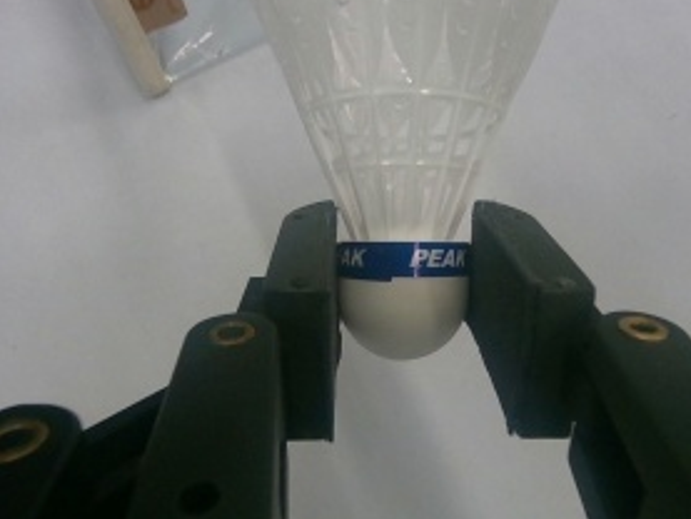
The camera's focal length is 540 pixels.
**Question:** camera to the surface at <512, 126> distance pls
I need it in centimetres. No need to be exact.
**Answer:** about 21 cm

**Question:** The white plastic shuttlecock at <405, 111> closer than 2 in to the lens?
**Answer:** no

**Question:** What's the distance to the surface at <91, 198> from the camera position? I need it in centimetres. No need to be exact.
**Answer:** about 22 cm

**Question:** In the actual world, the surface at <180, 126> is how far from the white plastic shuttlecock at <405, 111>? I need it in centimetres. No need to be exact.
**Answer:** about 17 cm

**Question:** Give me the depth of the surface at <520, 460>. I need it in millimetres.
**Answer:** about 173 mm

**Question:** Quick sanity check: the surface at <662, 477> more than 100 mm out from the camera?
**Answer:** no

